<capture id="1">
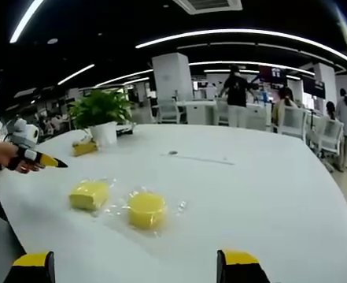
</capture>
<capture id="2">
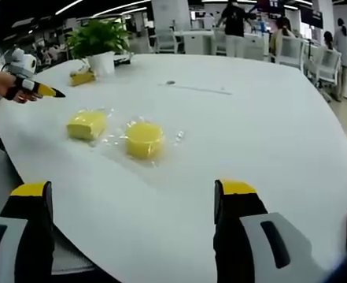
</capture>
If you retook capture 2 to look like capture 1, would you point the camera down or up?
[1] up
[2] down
1
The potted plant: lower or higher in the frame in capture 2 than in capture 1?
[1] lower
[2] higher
2
